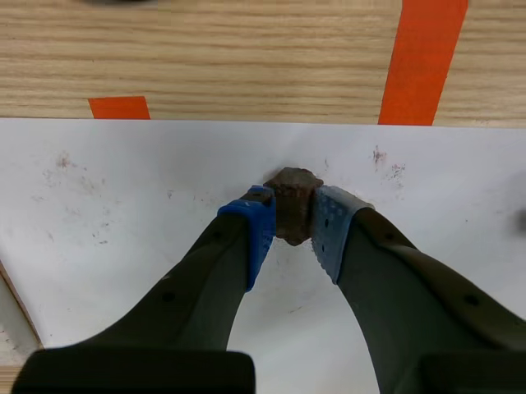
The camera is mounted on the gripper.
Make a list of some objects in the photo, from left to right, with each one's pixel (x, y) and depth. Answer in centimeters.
white paper sheet: [93, 213]; 13.4 cm
orange tape: [127, 107]; 11.2 cm
orange tape: [428, 31]; 10.1 cm

